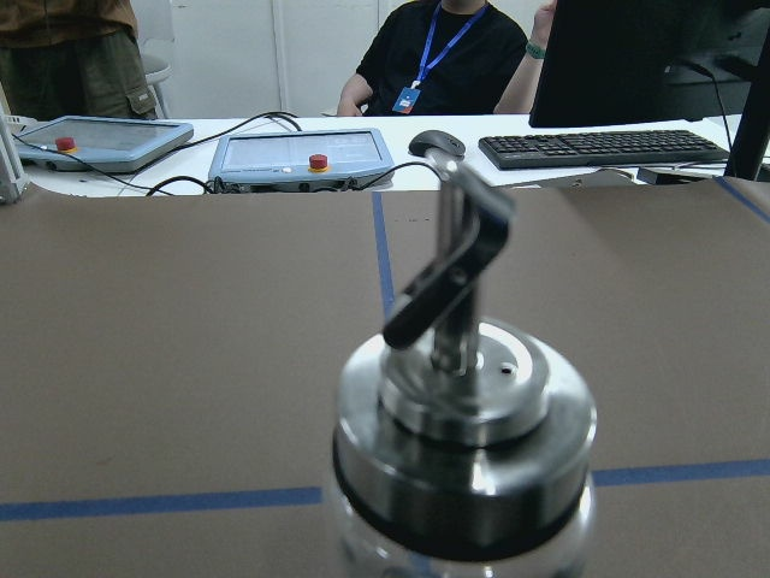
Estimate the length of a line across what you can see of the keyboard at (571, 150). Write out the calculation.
Physical size ≈ 43.8 cm
Edges: (485, 153), (717, 145)
Size in the image = √((717 − 485)² + (153 − 145)²) = 232 px
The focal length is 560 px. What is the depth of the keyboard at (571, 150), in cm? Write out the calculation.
Distance from the camera = focal length × physical size ÷ size in the image = 560 × 43.8 ÷ 232 = 105.7 cm
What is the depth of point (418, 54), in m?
1.656
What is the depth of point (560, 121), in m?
0.716
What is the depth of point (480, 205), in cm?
9.9
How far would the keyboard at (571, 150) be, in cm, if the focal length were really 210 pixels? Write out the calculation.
Distance from the camera = focal length × physical size ÷ size in the image = 210 × 43.8 ÷ 232 = 39.6 cm
